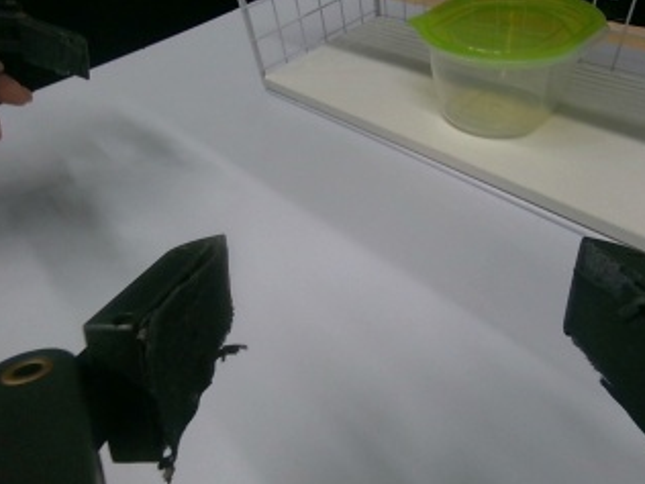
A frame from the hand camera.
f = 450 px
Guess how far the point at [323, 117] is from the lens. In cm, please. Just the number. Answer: 36.0
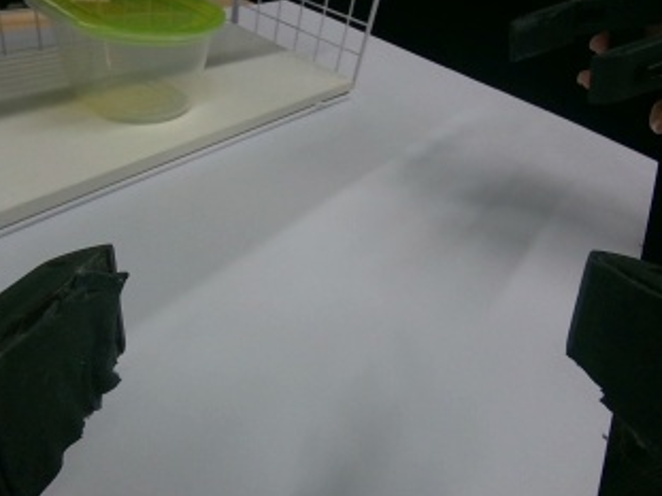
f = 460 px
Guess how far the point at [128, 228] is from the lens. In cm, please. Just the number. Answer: 23.5
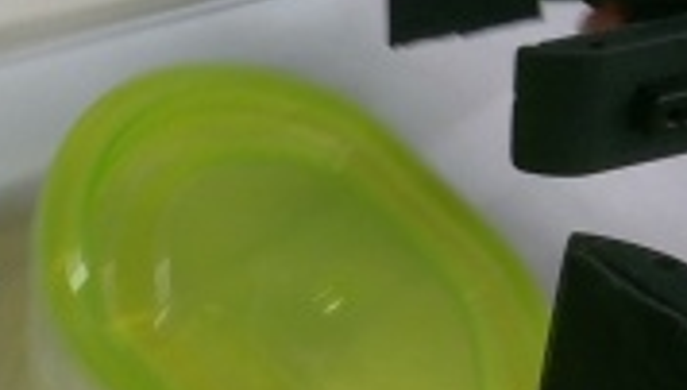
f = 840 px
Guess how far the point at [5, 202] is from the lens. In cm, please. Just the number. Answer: 19.3
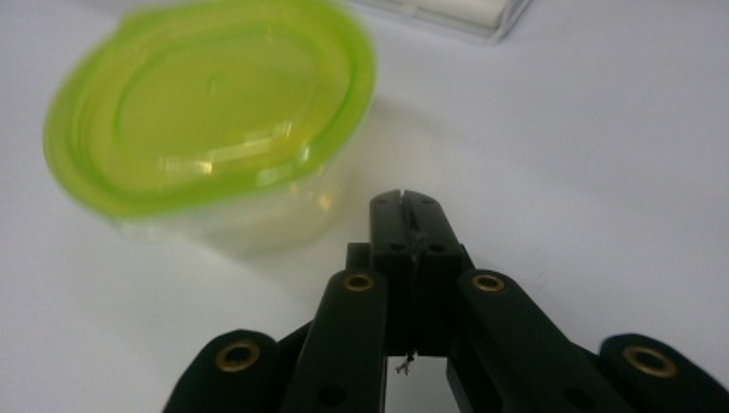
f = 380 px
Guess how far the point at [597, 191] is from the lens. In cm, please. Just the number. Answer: 15.2
